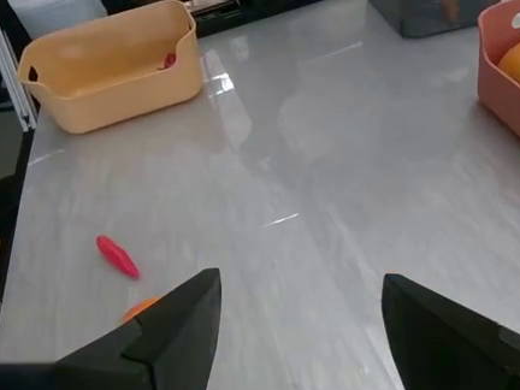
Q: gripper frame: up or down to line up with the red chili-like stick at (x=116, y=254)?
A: down
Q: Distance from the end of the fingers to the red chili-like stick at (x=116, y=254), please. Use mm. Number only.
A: 250
